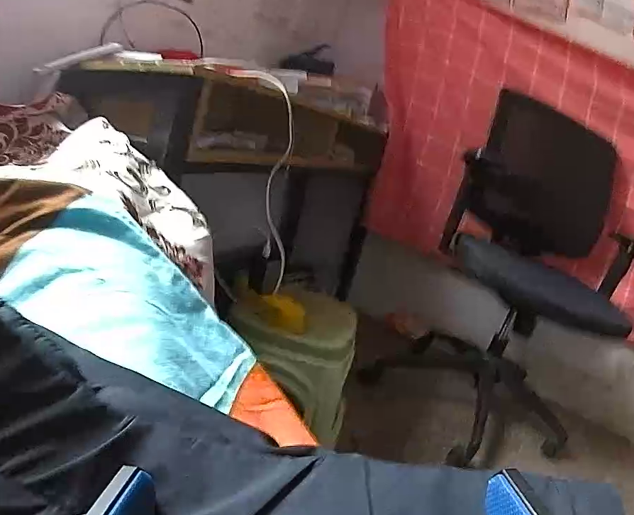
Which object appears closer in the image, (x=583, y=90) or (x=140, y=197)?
(x=140, y=197)

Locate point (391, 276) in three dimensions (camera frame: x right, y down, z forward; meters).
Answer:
(0.278, 0.067, 1.613)

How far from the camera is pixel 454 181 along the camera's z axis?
4.614 ft

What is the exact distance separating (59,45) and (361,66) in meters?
1.08

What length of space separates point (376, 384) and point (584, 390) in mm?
817

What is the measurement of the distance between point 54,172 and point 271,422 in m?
0.31

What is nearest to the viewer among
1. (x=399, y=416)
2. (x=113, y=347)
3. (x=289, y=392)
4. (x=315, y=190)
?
(x=113, y=347)

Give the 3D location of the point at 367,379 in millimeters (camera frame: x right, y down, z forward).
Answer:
(149, 354, 1226)

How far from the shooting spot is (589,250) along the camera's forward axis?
1154 mm

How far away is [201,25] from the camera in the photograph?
996 mm

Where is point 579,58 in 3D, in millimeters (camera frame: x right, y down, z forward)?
(850, -721, 1161)

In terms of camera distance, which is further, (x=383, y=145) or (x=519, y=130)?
(x=383, y=145)

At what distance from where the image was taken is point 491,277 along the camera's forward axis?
3.025 feet

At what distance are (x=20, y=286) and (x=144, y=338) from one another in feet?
0.33

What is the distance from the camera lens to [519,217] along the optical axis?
1190 millimetres

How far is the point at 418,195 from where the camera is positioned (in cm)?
145.9

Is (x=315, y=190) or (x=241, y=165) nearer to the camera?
(x=241, y=165)

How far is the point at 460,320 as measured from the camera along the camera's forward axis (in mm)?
1509

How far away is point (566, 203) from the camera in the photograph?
3.751ft

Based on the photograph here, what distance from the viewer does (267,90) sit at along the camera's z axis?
71.3 centimetres

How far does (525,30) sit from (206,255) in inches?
53.64

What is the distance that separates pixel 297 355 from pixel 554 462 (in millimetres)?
927

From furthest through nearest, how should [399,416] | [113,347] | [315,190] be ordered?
[315,190] → [399,416] → [113,347]
